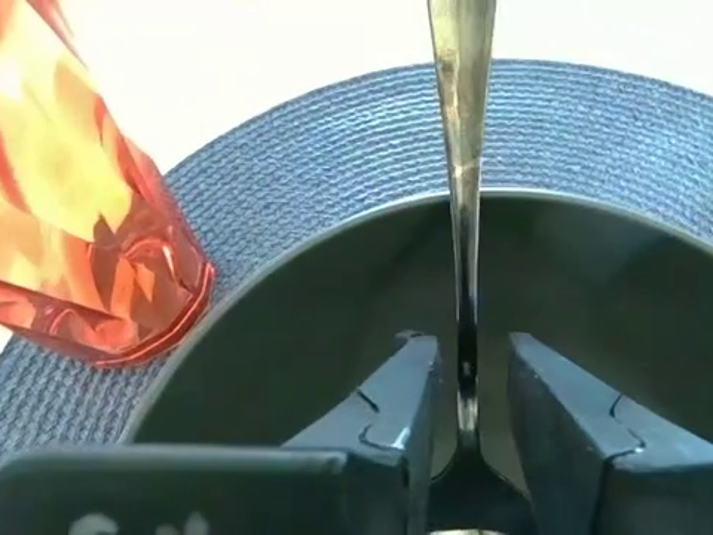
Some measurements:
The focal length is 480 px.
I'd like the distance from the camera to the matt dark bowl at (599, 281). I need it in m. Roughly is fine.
0.12 m

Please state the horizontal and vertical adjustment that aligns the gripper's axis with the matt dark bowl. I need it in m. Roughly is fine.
Right 0.04 m and up 0.01 m

